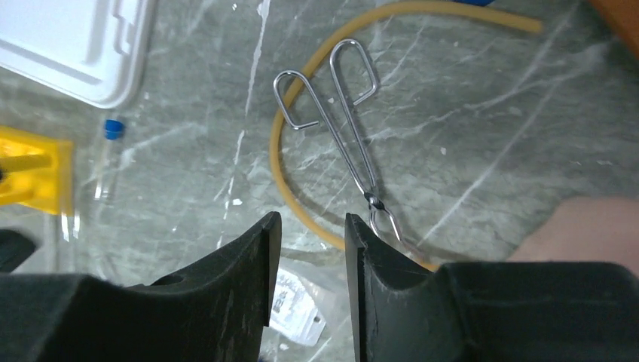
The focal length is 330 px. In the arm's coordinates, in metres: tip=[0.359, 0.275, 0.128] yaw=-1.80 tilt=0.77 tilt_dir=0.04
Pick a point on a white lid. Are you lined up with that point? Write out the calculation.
White lid: at (71, 41)
Spot straight below the gripper: (355, 183)
Gap right in the picture ≈ -0.255 m
Gap up in the picture ≈ 0.123 m
Picture right, in the arm's axes = (cos(yaw), sin(yaw)) = (cos(-1.80), sin(-1.80)) = (-0.227, -0.974)
Picture up, in the arm's axes = (-sin(yaw), cos(yaw)) = (0.974, -0.227)
Move = gap right × picture right + gap up × picture up = -0.255 × (-0.227, -0.974) + 0.123 × (0.974, -0.227) = (0.178, 0.220) m
New position = tip + move = (0.359, 0.275) + (0.178, 0.220) = (0.537, 0.495) m
Length of the move = √(0.178² + 0.220²) = 0.283 m
Lined up (within 0.02 m)? 0.283 ≥ 0.02, so no
